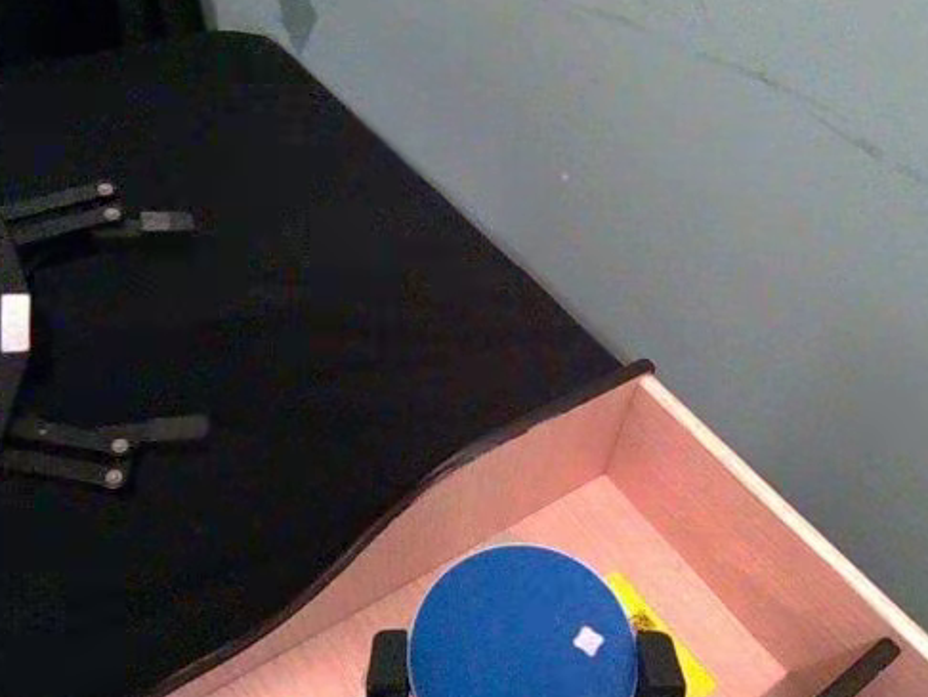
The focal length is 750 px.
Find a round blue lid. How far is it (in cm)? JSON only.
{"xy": [520, 644], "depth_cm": 15.5}
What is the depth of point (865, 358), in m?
0.315
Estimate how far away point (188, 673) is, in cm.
21.2
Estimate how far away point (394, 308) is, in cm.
45.7
